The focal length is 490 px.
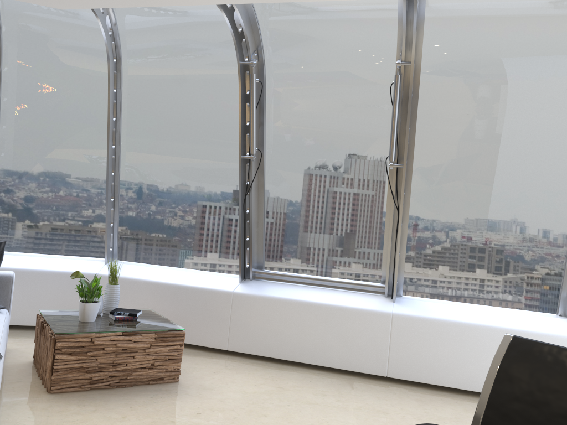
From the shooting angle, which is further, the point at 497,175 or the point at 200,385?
the point at 497,175

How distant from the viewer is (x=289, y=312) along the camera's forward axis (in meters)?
4.68

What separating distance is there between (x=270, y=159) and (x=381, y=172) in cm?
112

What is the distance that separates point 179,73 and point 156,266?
7.02 feet

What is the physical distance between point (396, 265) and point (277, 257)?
1.29 m

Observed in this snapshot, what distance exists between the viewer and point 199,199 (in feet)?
17.4

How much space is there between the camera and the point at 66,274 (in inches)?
203

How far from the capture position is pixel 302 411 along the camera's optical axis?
3518 mm

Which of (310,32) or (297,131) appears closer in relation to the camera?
(310,32)

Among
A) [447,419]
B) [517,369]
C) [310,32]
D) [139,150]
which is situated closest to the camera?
[517,369]

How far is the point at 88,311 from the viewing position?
12.5 feet

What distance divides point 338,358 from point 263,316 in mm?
810

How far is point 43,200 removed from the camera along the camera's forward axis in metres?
5.41

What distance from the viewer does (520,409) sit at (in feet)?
5.70

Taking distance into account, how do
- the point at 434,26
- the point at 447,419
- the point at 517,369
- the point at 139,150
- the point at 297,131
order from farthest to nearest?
the point at 139,150 > the point at 297,131 > the point at 434,26 > the point at 447,419 > the point at 517,369

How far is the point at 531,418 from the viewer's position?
1.70 metres

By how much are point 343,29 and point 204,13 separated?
4.20 feet

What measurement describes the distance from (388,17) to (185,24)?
1.89 m

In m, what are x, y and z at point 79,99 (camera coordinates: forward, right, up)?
(5.21, -2.16, 1.20)

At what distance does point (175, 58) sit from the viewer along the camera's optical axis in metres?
4.96

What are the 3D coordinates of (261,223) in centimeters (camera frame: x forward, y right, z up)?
(512, -23, -12)

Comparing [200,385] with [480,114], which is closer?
[200,385]

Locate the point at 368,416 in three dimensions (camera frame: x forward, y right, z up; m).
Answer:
(3.54, 0.61, -1.47)
